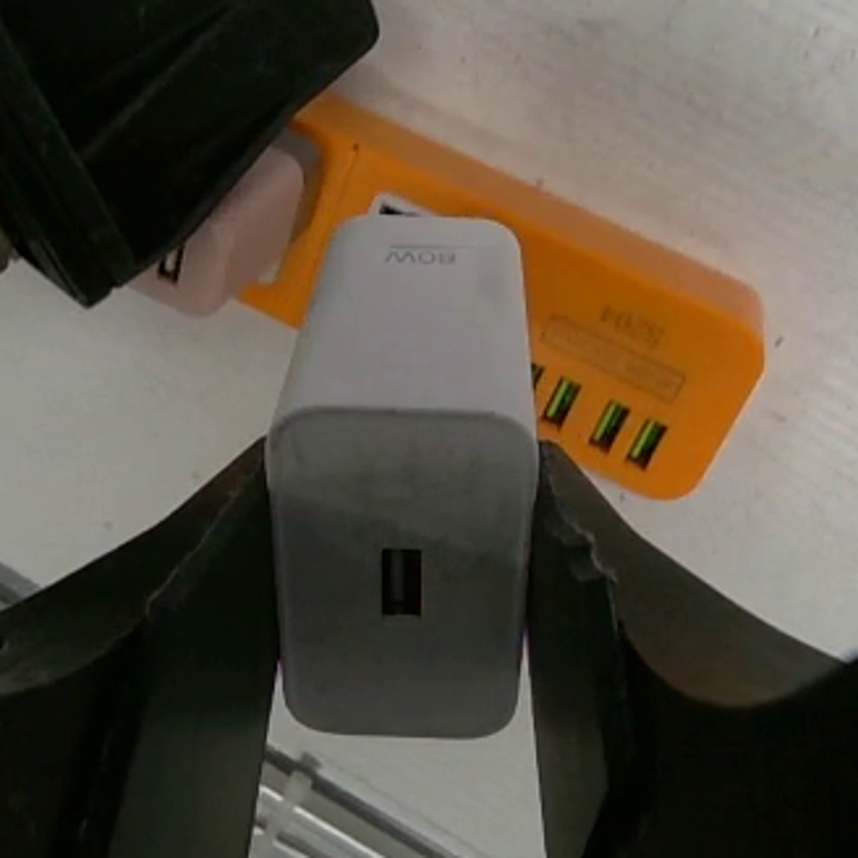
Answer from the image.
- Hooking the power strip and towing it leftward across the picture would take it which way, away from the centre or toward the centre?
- toward the centre
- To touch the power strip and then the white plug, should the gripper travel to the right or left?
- left
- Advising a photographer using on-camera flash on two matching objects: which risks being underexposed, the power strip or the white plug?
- the power strip
